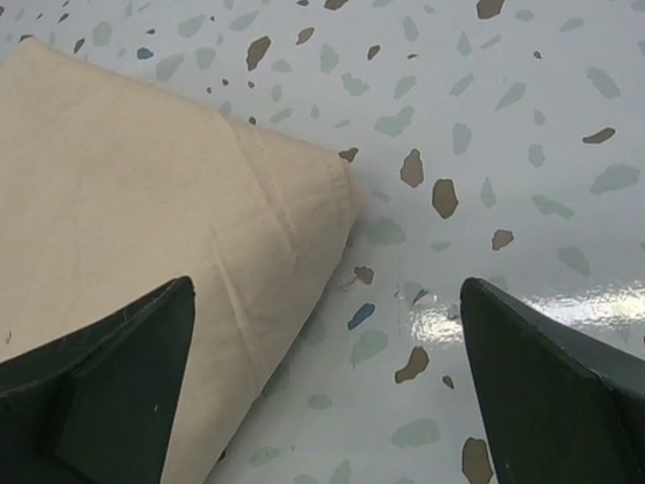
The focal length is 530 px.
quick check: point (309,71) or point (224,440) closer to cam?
Point (224,440) sits closer.
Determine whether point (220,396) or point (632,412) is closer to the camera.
Point (632,412) sits closer.
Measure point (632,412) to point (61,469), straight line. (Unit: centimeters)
Roughly 7.9 centimeters.
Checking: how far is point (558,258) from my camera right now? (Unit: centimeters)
I'd say 22.9 centimeters.
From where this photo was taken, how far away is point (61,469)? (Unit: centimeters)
Roughly 7.8 centimeters from the viewpoint.
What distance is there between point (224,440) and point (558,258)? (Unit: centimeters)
Roughly 16.7 centimeters in a straight line.
